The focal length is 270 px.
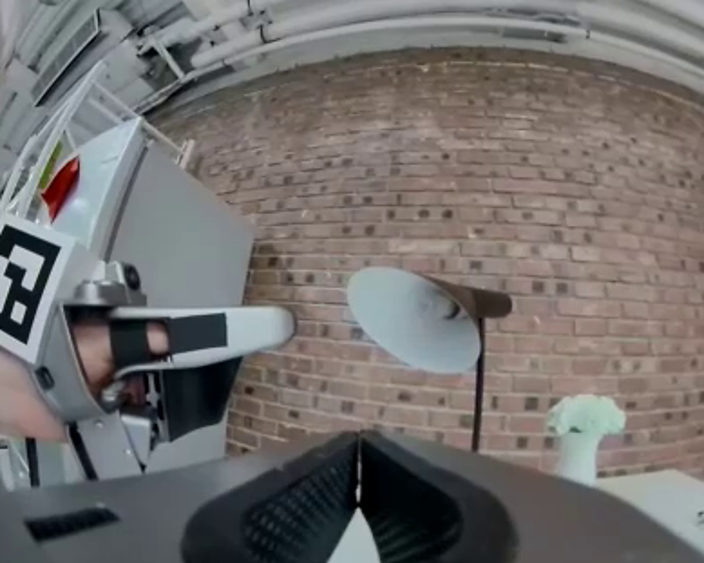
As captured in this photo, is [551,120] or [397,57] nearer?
[551,120]

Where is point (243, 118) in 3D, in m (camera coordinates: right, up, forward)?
(-0.581, 0.867, 1.292)

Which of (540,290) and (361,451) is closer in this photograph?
(361,451)

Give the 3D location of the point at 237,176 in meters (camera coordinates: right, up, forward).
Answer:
(-0.526, 0.483, 1.174)

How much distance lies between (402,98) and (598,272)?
3.351ft

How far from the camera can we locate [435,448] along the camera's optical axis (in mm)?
88

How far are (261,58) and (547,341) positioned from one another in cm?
209.3

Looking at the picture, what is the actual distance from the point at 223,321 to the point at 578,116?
1.422m

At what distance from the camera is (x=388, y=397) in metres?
0.783

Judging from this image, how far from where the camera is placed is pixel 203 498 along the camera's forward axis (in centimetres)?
5.1

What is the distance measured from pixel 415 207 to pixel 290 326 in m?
0.834

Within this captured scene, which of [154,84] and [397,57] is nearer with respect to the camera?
[397,57]

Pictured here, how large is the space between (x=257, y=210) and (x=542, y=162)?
1.120 m

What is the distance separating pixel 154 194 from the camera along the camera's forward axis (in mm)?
556

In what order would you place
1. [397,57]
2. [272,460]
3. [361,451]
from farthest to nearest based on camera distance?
1. [397,57]
2. [361,451]
3. [272,460]

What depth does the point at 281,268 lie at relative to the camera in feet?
3.232

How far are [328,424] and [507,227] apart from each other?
86.2 cm

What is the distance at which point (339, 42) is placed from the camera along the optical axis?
1.280 metres

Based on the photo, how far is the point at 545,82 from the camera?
0.922 metres

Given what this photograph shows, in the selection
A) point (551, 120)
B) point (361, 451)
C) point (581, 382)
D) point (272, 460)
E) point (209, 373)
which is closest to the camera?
point (272, 460)

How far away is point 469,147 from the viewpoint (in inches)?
36.26

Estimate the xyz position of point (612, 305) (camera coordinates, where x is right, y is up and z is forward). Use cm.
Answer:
(82.5, -7.2, 66.6)

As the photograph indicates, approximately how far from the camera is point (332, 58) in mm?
1260
